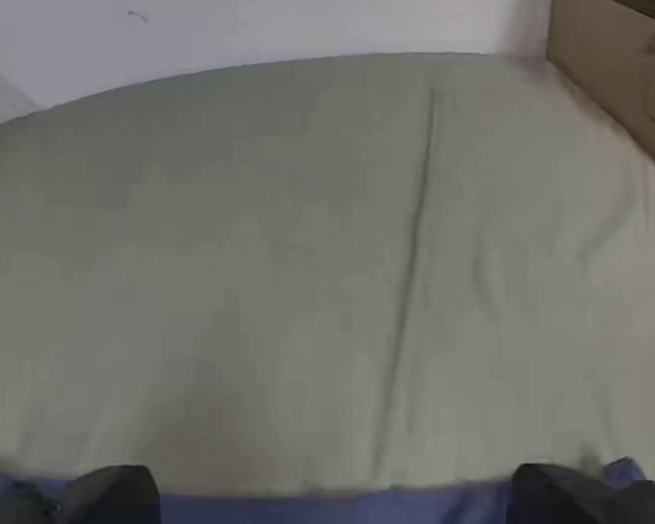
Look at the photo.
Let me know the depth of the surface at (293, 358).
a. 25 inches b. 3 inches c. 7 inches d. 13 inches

d

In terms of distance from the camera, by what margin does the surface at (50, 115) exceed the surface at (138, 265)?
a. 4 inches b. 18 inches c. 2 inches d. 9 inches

b

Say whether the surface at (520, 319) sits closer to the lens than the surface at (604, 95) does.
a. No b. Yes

b

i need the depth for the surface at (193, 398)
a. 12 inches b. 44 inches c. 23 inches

a

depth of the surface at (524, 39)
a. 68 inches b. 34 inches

b

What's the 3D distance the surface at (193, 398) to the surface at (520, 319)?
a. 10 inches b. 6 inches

a

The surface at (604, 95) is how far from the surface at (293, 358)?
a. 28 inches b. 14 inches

a

